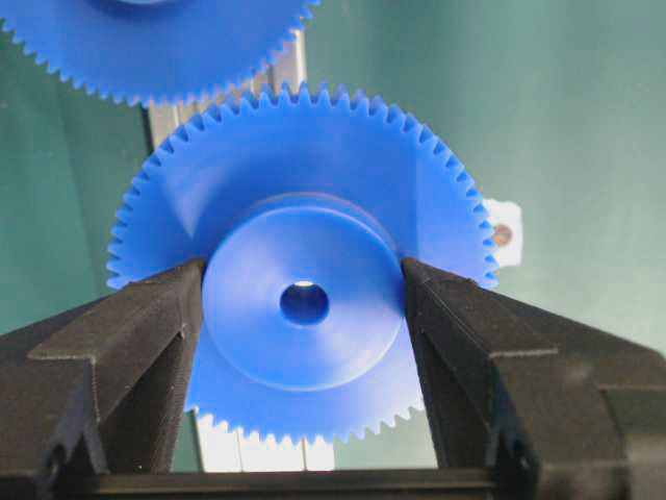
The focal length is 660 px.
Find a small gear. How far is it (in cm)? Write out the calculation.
Pixel: (304, 193)
Edge pixels: (207, 413), (387, 106)
Span in the image = sqrt((387 - 207)**2 + (413 - 106)**2) = 356 px
True span ~ 9.4 cm
Depth = focal length * true span / span in the image = 660 * 9.4 / 356 = 17.4 cm
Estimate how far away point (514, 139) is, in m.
0.284
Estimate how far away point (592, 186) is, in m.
0.291
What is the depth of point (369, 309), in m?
0.160
